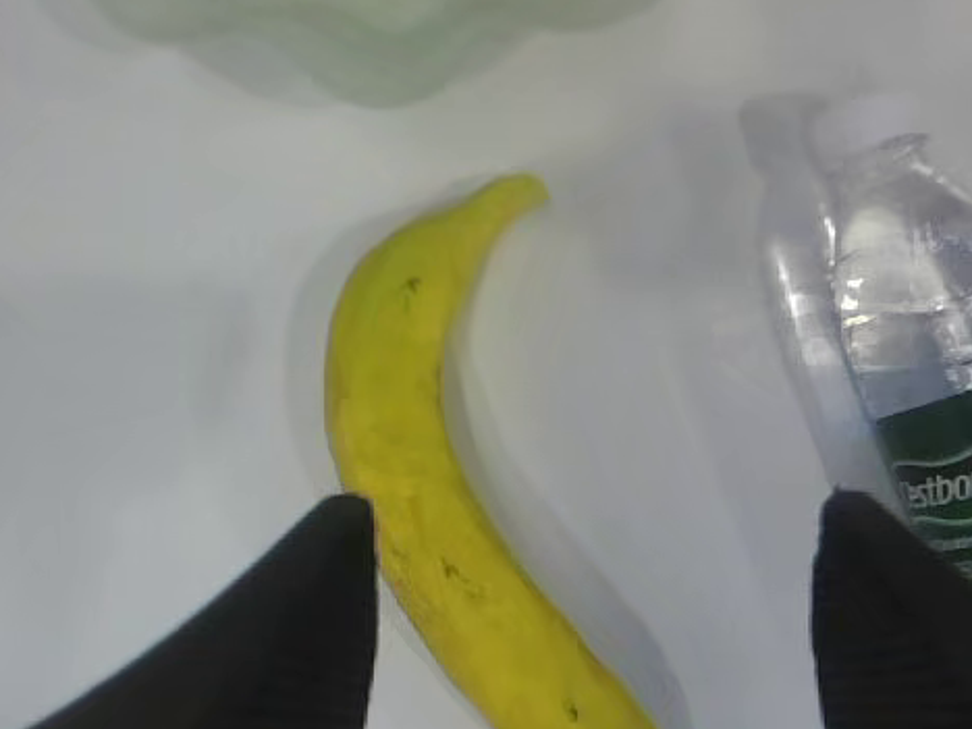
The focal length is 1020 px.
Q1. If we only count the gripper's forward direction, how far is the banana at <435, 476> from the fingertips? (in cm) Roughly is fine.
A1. 14 cm

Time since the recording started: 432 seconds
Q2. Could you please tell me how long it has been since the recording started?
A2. 432 seconds.

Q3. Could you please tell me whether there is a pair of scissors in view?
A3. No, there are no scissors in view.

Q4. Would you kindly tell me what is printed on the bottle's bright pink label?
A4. The label is actually dark green.

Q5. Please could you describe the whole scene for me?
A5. A yellow banana with a few dark marks lies on a white surface between two dark gripper fingers. A clear plastic bottle with a white cap and a green label lies to the right, partly cut off by the edge. A pale green object with a wavy edge is partly visible at the top.

